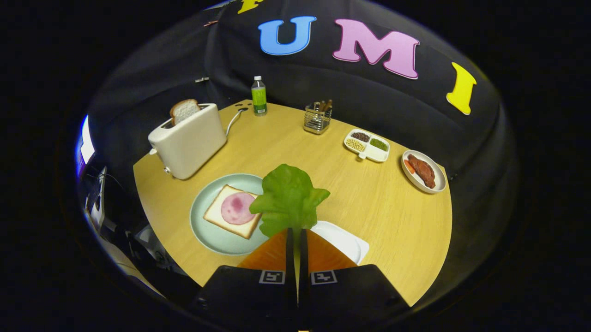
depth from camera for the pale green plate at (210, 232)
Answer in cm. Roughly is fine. 23
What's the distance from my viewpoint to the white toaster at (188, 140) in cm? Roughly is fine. 29
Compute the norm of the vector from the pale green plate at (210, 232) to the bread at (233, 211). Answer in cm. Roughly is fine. 7
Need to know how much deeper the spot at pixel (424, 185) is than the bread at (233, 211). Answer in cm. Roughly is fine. 6
